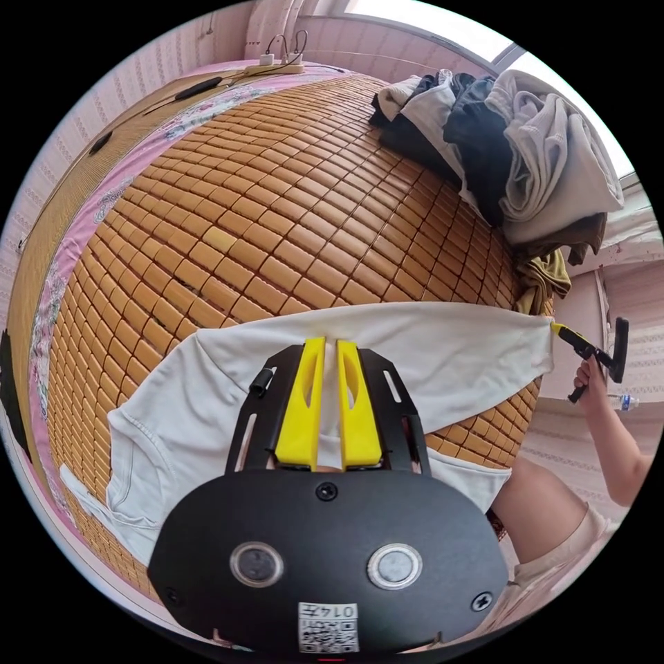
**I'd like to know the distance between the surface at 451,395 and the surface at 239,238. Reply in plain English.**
Straight-line distance, the surface at 451,395 to the surface at 239,238: 305 millimetres.

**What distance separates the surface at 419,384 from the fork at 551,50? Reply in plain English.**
There isn't a fork in this view.

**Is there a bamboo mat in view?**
yes

